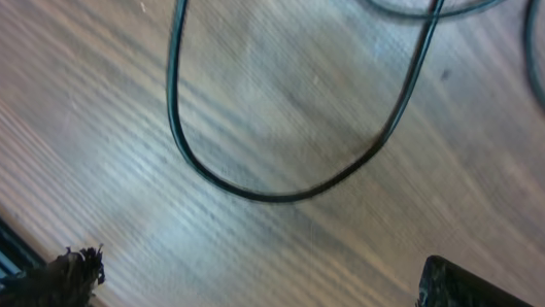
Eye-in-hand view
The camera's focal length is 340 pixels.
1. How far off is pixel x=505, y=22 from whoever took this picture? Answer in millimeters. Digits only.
172
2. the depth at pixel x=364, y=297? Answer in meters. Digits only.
0.229
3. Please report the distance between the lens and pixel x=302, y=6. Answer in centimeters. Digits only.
18.3
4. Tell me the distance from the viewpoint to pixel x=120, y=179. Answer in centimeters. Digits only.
23.1
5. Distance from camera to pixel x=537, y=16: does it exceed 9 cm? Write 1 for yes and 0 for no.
1
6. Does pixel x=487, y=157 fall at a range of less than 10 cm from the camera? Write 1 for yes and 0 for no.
0
